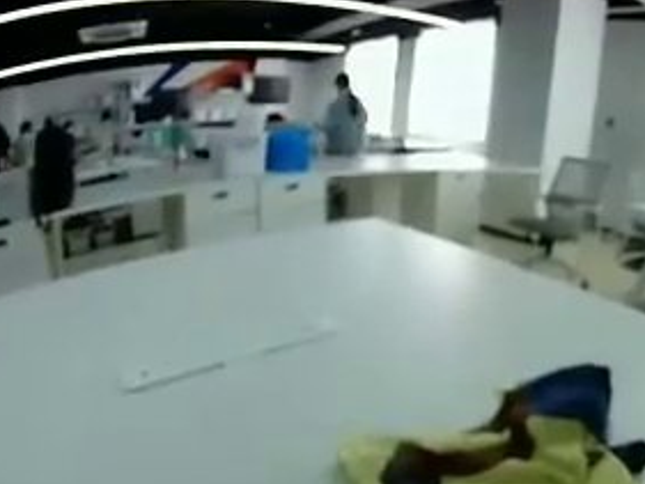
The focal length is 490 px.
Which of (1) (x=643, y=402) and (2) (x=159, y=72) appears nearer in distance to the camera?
(1) (x=643, y=402)

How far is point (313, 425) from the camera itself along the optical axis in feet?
1.432

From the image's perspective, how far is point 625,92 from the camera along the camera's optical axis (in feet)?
13.337

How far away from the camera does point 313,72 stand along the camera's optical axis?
24.278ft

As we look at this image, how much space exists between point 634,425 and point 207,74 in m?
6.818

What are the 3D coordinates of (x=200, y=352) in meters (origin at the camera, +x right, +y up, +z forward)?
(-0.161, -0.129, 0.605)

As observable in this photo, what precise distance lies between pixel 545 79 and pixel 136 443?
4302 millimetres

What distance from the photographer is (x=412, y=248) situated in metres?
1.033

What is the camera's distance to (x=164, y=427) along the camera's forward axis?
44.8 cm

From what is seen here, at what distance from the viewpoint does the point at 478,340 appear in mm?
586

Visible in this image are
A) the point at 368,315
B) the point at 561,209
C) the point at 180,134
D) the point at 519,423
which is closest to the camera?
the point at 519,423

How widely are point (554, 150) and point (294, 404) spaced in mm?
4180

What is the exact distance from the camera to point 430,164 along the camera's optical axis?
3.311m

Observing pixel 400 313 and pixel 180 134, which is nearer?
pixel 400 313

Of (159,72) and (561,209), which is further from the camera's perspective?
(159,72)

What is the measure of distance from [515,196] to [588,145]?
131.0 centimetres

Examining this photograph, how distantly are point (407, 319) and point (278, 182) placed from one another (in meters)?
2.027

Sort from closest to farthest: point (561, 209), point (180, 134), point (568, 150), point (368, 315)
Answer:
1. point (368, 315)
2. point (561, 209)
3. point (568, 150)
4. point (180, 134)

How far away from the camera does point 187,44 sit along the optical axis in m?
6.187

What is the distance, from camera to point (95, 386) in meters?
0.534

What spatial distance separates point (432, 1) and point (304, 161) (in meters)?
3.540

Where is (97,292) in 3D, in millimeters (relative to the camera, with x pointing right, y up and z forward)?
(-447, -67, 879)

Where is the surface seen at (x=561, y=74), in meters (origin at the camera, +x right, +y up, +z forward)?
(1.945, 1.586, 3.805)
